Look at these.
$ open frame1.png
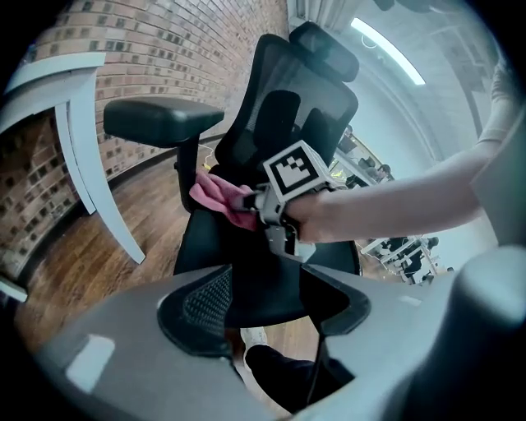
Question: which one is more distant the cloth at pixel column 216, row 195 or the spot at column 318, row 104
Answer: The spot at column 318, row 104.

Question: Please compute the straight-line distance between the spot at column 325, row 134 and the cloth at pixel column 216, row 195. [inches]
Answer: 19.5 inches.

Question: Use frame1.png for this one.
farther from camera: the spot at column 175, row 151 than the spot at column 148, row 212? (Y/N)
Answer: Y.

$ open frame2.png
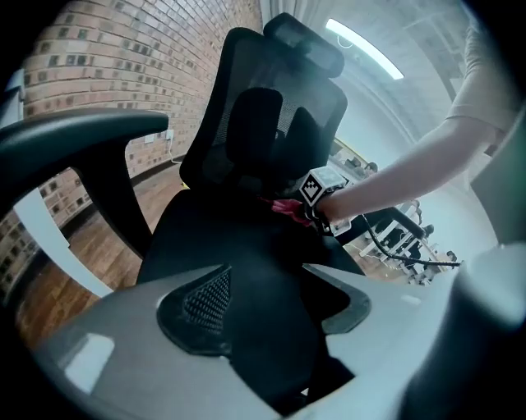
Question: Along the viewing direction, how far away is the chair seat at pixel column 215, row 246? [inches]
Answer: 8.2 inches.

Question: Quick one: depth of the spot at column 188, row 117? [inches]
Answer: 40.5 inches.

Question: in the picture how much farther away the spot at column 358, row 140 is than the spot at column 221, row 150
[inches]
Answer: 78.5 inches.

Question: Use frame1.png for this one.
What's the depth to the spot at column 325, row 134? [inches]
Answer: 17.7 inches.

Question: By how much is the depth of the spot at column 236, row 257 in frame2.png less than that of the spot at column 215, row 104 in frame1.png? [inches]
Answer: 38.0 inches.

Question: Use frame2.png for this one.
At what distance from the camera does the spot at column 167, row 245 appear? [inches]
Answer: 6.5 inches.

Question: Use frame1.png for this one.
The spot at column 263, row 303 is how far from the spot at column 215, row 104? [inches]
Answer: 70.9 inches.

